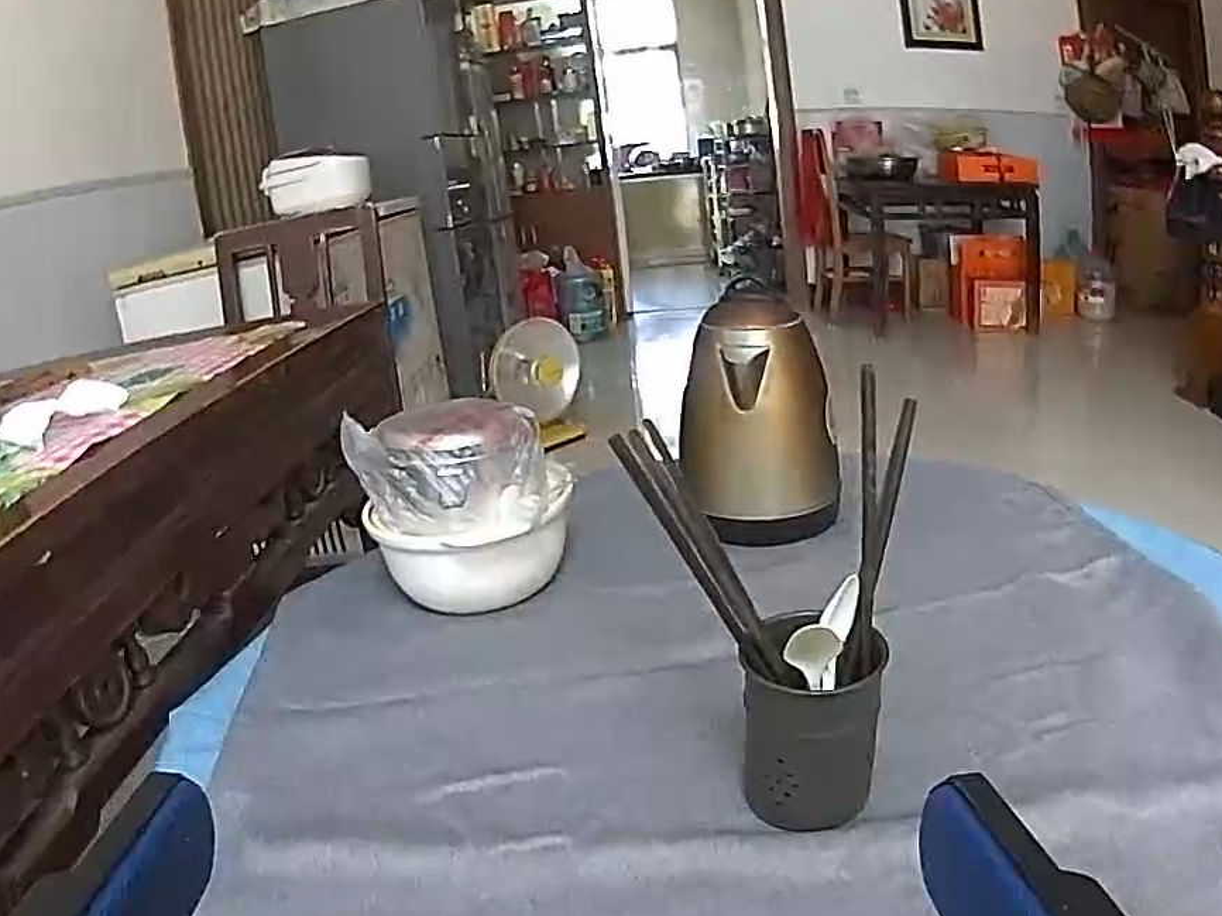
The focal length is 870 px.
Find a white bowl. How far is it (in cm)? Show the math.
Location: (448, 576)
Edges: (387, 566), (567, 528)
Size in pixels = √((567 - 387)² + (566 - 528)²) = 184 px
Physical size ≈ 15.2 cm
Distance = focal length × physical size / size in pixels = 870 × 15.2 / 184 = 71.9 cm
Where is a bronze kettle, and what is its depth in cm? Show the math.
Location: (754, 417)
Edges: (759, 288), (759, 544)
Size in pixels = 544 - 288 = 256 px
Physical size ≈ 22.7 cm
Distance = focal length × physical size / size in pixels = 870 × 22.7 / 256 = 77.1 cm
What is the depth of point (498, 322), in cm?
350.9
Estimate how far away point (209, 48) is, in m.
2.38
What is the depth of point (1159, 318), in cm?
372.6
